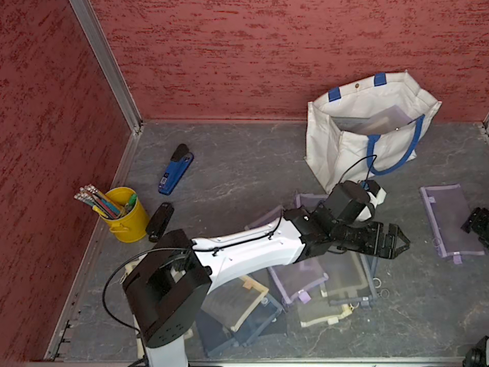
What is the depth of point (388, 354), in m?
0.797
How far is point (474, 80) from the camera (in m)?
1.138
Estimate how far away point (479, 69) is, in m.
1.103
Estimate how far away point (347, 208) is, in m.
0.647
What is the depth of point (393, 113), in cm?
110.8
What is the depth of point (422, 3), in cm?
93.9
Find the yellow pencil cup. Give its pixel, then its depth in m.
(131, 227), 0.903 m
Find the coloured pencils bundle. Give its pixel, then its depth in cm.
(97, 199), 85.3 cm
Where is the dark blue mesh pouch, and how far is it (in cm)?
(216, 338), 80.3 cm
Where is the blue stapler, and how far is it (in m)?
(182, 157), 1.114 m
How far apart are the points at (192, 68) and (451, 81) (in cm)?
78.2
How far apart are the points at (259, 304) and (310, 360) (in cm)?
15.8
